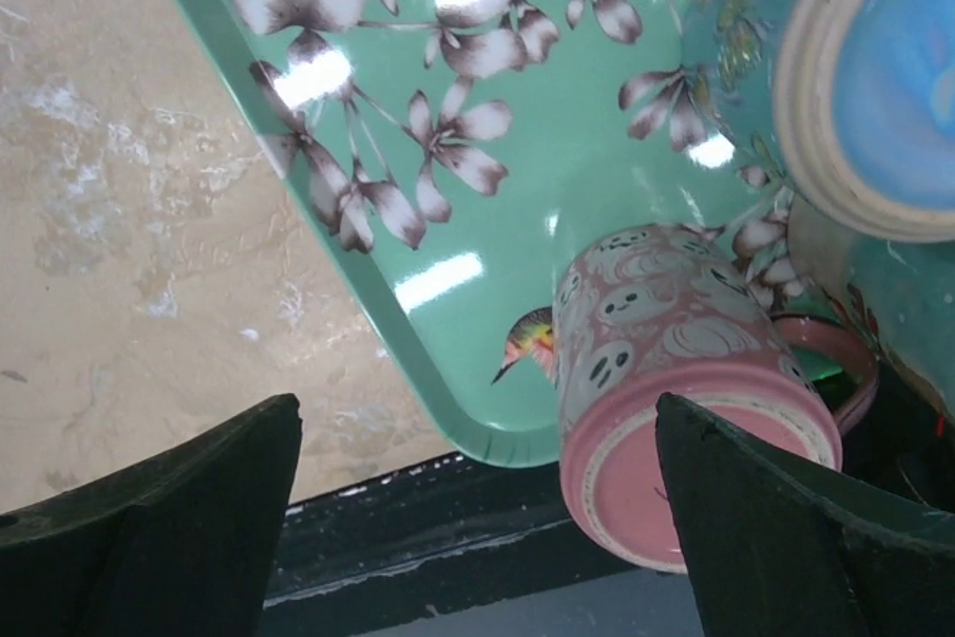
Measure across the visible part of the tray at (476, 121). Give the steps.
Physical size ~ 16.7 cm
Edges: (324, 242), (678, 35)
Apparent size = sqrt((678 - 324)**2 + (242 - 35)**2) = 410 px
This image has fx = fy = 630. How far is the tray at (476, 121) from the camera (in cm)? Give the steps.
Depth = focal length * physical size / apparent size = 630 * 16.7 / 410 = 25.7 cm
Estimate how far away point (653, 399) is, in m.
0.178
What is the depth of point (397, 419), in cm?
34.0
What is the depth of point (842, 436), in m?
0.272
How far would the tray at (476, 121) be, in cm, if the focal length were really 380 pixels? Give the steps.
Depth = focal length * physical size / apparent size = 380 * 16.7 / 410 = 15.5 cm
